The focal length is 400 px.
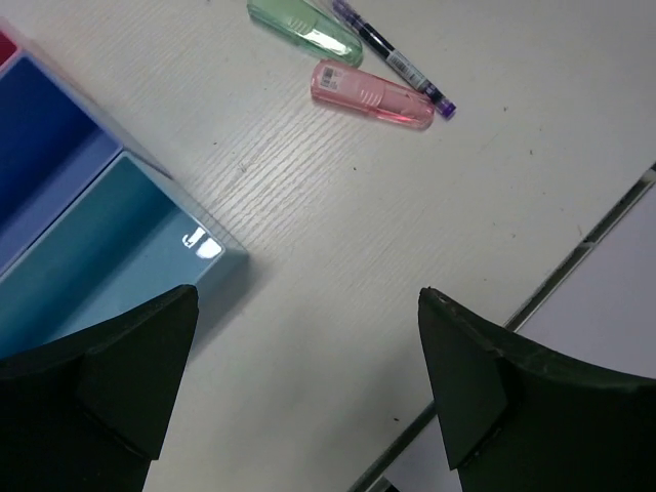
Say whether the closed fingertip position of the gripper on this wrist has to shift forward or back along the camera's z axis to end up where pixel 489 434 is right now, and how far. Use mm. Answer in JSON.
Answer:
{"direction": "back", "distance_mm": 64}

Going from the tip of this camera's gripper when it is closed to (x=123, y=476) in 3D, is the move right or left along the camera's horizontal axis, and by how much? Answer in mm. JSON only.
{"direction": "left", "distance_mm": 42}

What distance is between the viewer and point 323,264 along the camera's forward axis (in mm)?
274

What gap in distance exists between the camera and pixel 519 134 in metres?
0.279

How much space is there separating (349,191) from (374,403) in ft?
0.474

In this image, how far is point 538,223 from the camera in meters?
0.276

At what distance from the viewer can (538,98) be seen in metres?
0.281

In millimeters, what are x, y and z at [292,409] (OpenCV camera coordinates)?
(-19, 107, 269)

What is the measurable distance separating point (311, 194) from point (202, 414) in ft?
0.543

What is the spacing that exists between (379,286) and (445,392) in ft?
0.519

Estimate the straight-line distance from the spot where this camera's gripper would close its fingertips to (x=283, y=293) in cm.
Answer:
12.5

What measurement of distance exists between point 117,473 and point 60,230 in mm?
155

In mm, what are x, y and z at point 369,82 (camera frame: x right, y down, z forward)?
(33, -111, 267)

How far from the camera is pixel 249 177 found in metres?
0.276

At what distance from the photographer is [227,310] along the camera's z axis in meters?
0.271

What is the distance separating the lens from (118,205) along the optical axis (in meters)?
0.234

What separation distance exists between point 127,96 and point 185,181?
73mm

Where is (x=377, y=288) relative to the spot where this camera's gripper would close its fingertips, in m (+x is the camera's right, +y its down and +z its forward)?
(0.044, 0.009, 0.124)

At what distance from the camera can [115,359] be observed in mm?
93

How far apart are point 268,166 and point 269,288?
83 millimetres

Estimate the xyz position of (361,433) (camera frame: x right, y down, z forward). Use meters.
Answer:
(0.028, 0.123, 0.269)

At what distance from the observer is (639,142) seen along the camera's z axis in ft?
0.918
